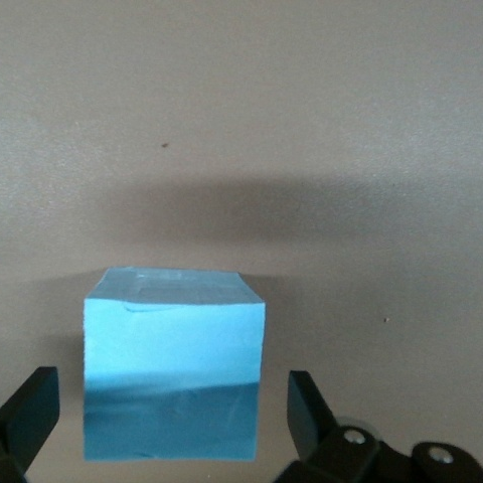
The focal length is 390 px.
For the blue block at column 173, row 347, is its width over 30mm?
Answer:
yes
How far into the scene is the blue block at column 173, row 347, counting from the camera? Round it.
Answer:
12cm
